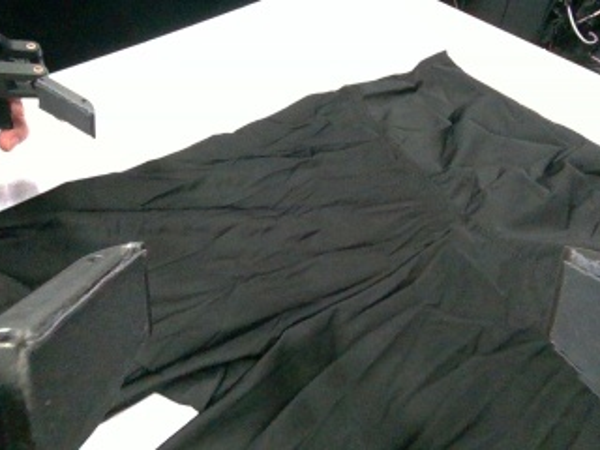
Operator: How far off is pixel column 137, row 409 from whoever took this picture? Use cm.
Robot: 20.9 cm
Operator: How far off is pixel column 214, row 342 from whoever took this picture? Use cm.
Robot: 22.5 cm
Operator: How far off is pixel column 479, row 413 from whoever took this picture? Use cm.
Robot: 19.1 cm
Operator: How far off is pixel column 394, row 426 from whoever took this picture? Use cm.
Robot: 19.1 cm
Operator: How far off is pixel column 582, row 104 from whoever took this picture? Use cm.
Robot: 36.6 cm
Operator: How far off is pixel column 197, row 374 from whoever took this picture? Use cm.
Robot: 21.2 cm
